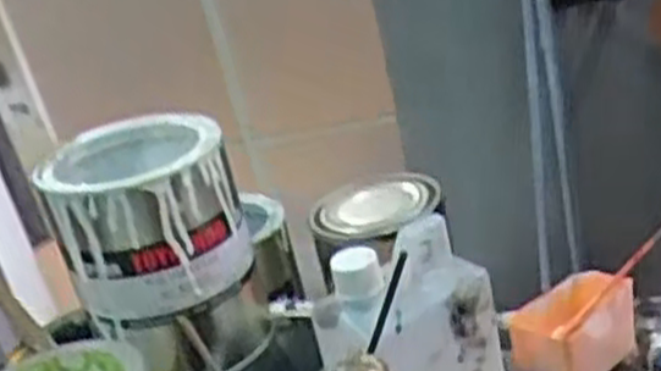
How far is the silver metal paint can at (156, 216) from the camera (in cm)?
59.3
